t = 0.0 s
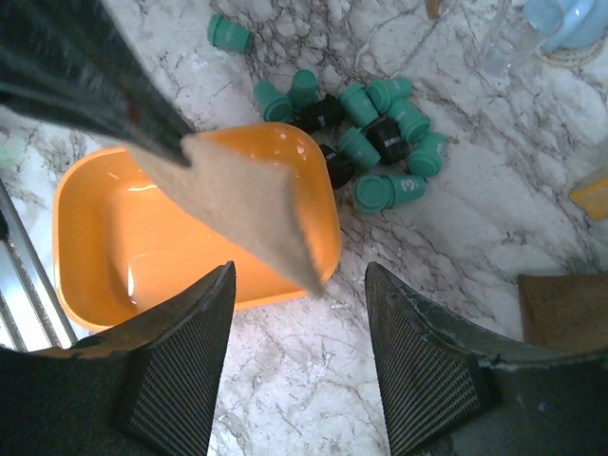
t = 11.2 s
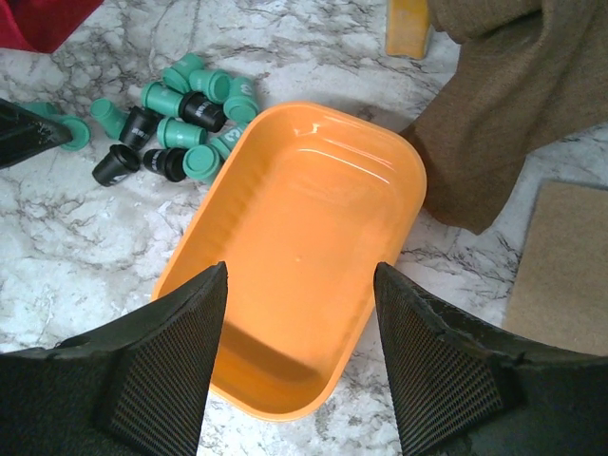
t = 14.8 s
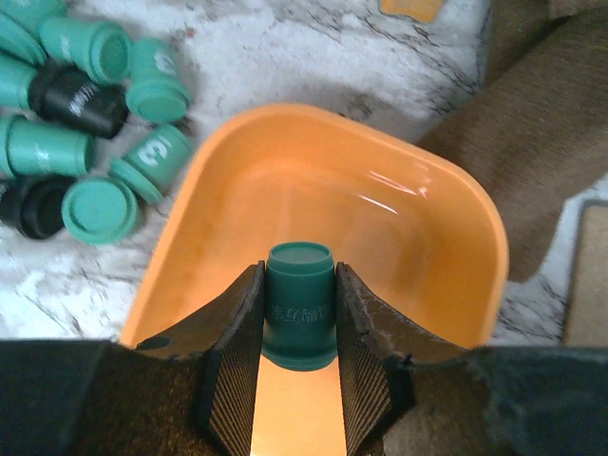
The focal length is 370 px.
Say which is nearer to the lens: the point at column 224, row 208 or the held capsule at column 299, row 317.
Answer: the held capsule at column 299, row 317
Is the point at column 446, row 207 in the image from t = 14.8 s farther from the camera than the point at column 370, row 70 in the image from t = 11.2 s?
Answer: no
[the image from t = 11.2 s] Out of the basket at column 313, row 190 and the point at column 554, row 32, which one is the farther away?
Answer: the basket at column 313, row 190
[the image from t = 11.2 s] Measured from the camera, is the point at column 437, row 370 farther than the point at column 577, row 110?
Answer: no
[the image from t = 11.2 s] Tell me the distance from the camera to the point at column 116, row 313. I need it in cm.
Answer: roughly 37.5 centimetres
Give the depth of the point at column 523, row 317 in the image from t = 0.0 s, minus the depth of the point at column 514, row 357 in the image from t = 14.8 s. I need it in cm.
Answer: 33.4 centimetres
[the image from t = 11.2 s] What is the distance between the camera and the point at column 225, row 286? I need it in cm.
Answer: roughly 14.6 centimetres
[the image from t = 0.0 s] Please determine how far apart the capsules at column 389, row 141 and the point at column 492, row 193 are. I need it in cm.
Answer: roughly 13.0 centimetres
